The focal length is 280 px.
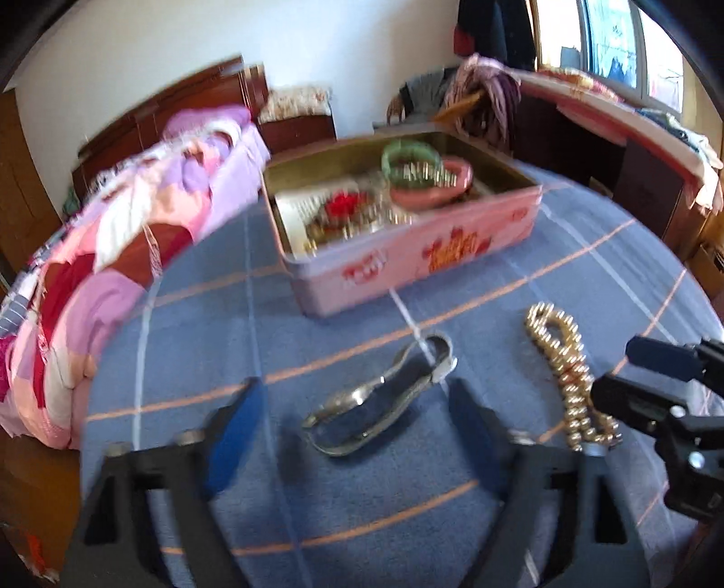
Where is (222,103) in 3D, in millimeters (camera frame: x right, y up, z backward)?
(-947, 1478, -1429)

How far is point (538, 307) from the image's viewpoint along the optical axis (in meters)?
0.142

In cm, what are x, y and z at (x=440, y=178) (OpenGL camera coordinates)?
(7.2, 10.6, -20.1)

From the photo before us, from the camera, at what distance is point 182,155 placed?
69.8 centimetres

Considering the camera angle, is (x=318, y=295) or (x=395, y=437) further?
(x=318, y=295)

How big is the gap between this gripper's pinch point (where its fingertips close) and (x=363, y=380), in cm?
0.9

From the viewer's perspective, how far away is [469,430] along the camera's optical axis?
0.273 ft

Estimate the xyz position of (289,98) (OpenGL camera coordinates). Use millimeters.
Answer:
(-448, 1470, -1495)

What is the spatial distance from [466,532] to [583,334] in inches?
5.26

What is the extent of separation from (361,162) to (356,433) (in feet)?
0.806

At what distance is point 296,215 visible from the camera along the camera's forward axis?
0.234 metres

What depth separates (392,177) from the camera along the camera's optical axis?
0.218 metres

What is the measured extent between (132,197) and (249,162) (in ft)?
2.728

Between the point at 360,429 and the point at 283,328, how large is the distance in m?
0.078

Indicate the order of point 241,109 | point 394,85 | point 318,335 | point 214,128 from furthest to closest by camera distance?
point 394,85, point 241,109, point 214,128, point 318,335

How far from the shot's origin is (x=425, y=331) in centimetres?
15.2

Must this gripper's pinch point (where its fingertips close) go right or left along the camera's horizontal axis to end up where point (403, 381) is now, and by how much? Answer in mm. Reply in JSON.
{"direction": "right", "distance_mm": 26}

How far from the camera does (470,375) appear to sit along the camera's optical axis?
0.427 feet

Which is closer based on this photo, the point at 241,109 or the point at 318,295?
the point at 318,295

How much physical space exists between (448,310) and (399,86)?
2.449 meters

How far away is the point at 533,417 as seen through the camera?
0.355 feet

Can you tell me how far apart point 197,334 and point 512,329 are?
7.85 inches

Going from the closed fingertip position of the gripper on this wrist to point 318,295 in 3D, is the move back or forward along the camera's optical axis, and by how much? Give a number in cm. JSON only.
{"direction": "forward", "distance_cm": 2.4}

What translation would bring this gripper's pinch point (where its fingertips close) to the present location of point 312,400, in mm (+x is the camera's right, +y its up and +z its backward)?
(-20, -12, -4)

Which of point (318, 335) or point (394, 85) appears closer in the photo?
point (318, 335)

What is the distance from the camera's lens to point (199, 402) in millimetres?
135

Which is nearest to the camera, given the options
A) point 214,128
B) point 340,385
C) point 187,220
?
point 340,385
